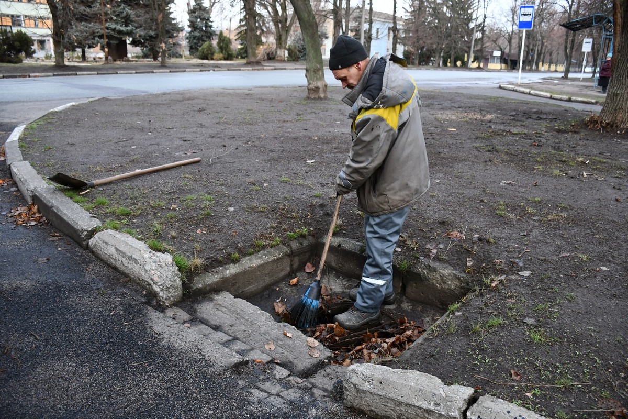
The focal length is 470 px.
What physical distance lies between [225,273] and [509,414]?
93.8 inches

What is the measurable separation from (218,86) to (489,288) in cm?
1524

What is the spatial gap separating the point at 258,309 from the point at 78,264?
5.35 ft

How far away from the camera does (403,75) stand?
3.18 meters

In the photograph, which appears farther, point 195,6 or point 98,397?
point 195,6

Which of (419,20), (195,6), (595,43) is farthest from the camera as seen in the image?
(419,20)

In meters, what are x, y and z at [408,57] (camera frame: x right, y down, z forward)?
(11.97, -19.20, 59.00)

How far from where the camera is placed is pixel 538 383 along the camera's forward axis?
2471 mm

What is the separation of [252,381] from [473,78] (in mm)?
28292

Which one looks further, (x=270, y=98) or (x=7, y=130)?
(x=270, y=98)

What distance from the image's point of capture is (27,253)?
161 inches

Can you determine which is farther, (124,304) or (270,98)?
(270,98)

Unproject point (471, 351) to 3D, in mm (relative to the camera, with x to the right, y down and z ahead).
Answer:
(940, 849, 2783)

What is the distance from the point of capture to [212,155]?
6.84 metres

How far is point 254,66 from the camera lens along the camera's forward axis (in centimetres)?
3098

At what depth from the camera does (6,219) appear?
193 inches

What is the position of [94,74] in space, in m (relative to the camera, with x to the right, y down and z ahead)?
(-10.36, -6.37, 22.02)

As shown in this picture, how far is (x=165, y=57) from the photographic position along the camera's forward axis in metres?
27.9

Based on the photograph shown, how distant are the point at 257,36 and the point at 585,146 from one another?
40875mm

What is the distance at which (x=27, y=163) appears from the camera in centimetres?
606

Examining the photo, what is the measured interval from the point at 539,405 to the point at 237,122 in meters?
8.14

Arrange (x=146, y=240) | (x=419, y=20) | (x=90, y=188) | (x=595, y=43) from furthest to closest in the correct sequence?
(x=419, y=20) → (x=595, y=43) → (x=90, y=188) → (x=146, y=240)

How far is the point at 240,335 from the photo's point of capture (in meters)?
3.20
